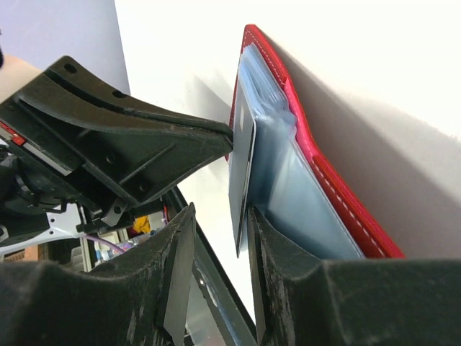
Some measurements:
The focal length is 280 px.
(1) fingers to the black card at 243,165 how far
Round it.
Solution: About 3 centimeters
